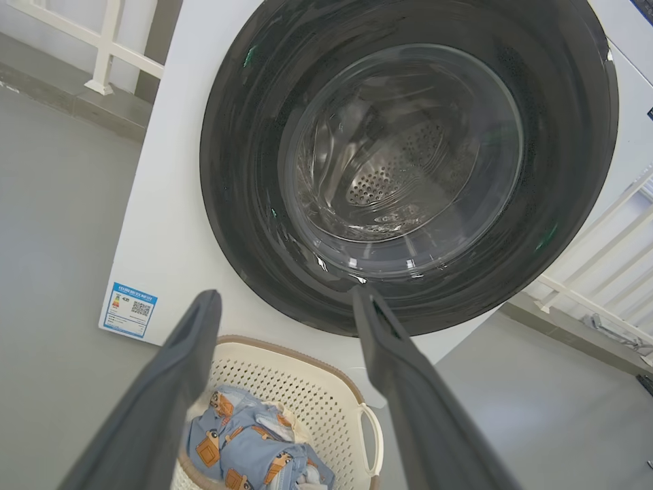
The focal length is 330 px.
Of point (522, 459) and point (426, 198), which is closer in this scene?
point (426, 198)

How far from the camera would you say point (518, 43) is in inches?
13.21

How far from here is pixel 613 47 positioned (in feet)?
1.206

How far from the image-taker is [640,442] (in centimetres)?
134.3

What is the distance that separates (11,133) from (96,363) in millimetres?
717

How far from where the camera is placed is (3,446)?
35.3 cm

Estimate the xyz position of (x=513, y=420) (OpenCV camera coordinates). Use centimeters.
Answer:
(52.9, 49.9, 99.0)

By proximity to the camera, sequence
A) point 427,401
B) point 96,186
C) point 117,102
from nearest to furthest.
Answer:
point 427,401 < point 96,186 < point 117,102

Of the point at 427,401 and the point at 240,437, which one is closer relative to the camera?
the point at 427,401

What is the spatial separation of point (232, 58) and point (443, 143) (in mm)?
275

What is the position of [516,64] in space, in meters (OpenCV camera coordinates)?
(0.195, -0.185, 0.351)

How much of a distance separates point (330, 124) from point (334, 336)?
1.125 feet

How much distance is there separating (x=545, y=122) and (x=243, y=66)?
1.077 ft

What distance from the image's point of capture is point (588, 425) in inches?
48.05

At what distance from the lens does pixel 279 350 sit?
54.0 centimetres

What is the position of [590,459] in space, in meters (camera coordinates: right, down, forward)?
(0.799, 0.650, 1.047)

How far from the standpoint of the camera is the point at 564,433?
3.579 ft

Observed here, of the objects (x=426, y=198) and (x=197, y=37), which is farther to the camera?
(x=426, y=198)

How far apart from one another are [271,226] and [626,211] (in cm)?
175.3

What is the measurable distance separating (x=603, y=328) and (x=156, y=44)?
8.314 feet

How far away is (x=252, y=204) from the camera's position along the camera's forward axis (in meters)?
0.393

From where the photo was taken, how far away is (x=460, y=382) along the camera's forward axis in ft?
3.264

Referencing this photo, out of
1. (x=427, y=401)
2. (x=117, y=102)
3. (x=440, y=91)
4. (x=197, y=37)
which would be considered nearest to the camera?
(x=427, y=401)
